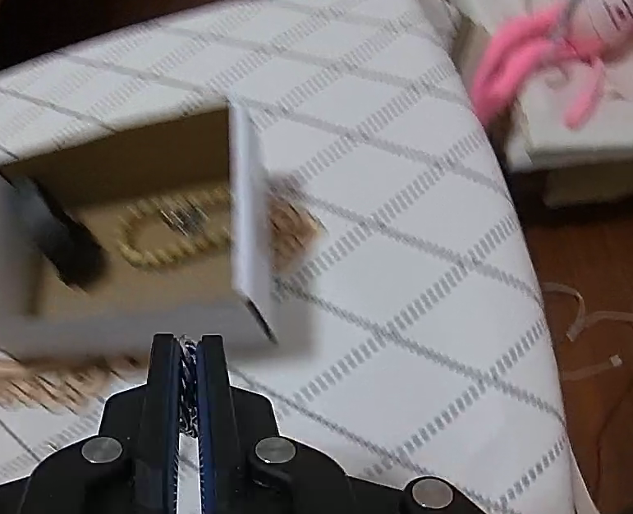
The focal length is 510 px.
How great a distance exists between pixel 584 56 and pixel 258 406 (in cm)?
78.1

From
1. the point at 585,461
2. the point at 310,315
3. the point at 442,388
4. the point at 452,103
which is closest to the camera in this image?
the point at 442,388

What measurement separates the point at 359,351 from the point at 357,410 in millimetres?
32

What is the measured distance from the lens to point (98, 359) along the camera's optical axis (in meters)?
0.287

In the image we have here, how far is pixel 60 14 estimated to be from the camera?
1.208 meters

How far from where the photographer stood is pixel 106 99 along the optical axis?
385 mm

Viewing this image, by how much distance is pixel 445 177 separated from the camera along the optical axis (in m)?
0.312

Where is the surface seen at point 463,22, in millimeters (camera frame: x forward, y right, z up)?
(459, 160, 227)

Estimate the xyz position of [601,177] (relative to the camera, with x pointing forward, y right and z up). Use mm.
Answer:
(640, 418, 100)

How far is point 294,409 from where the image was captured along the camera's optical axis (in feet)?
0.865

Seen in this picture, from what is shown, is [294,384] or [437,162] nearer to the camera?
[294,384]

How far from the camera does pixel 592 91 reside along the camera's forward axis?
0.624m

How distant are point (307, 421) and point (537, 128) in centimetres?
51.5

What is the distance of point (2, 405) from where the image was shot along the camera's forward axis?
0.908 feet

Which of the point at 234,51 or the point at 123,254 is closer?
the point at 123,254

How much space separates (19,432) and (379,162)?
11.42 inches

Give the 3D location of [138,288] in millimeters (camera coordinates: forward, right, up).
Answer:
(303, -111, -21)

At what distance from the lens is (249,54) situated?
1.260 ft

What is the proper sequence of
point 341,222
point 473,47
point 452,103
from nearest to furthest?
point 341,222
point 452,103
point 473,47

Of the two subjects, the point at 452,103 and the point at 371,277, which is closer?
the point at 371,277

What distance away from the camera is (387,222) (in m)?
0.305

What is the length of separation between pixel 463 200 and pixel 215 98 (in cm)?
19.9

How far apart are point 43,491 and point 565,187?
0.729 meters
